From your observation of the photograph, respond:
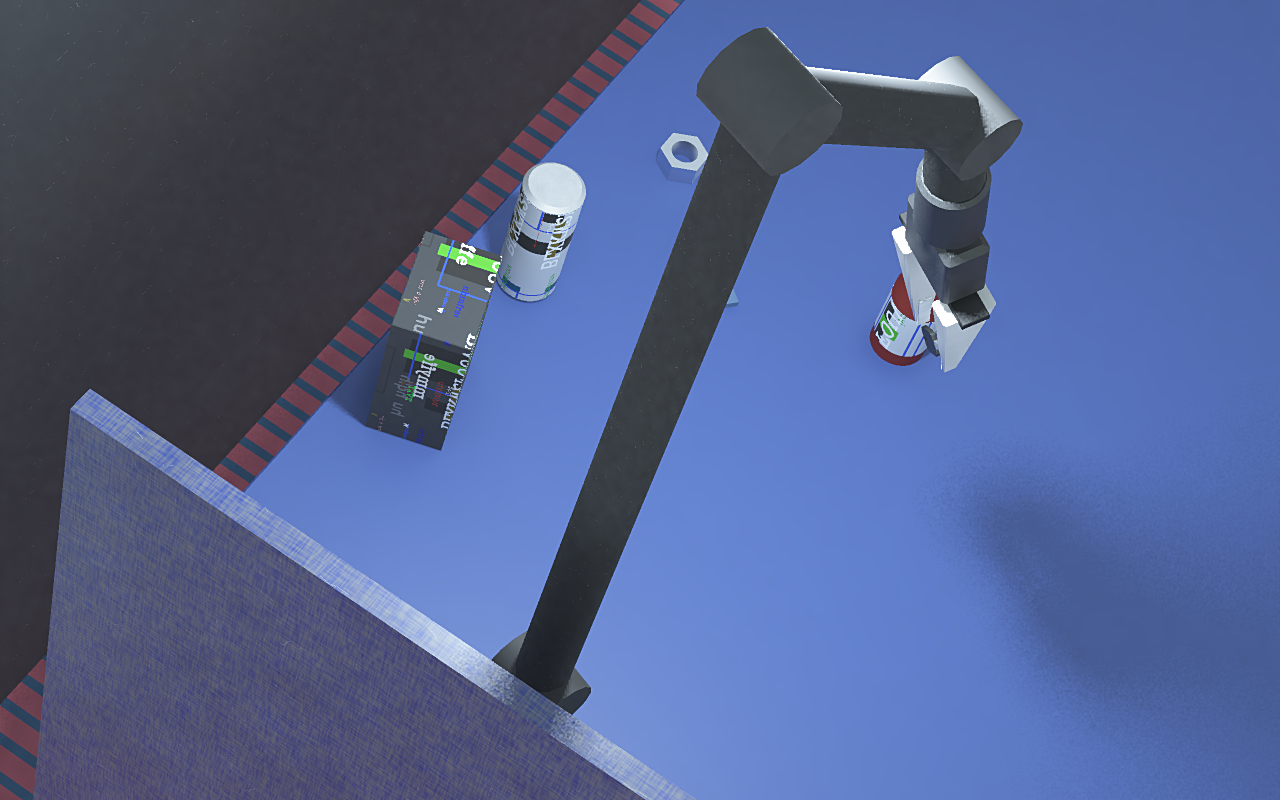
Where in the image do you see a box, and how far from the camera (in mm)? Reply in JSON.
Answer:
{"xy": [433, 340], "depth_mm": 2205}

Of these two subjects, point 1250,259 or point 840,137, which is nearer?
point 840,137

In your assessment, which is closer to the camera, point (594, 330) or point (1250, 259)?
point (594, 330)

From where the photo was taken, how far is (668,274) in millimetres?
1618

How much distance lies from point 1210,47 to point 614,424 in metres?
1.22

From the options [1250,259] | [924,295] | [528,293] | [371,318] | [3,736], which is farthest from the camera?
[371,318]

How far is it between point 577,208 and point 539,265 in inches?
2.96

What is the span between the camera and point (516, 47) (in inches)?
136.60

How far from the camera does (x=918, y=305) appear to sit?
6.698ft

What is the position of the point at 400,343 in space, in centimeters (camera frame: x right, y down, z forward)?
(-18.7, -4.4, 221.9)

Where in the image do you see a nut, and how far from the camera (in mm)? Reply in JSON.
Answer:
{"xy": [684, 149], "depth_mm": 2543}

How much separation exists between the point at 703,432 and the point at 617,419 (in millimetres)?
658

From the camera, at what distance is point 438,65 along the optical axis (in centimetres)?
321.4

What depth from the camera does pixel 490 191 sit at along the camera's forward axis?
3677 mm

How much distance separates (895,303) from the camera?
2423mm

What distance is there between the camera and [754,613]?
230.8 cm

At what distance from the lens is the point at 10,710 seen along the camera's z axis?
10.320 ft

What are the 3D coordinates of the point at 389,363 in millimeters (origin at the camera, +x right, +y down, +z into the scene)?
(-197, -29, 2244)

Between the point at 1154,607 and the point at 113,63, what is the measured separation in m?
0.98
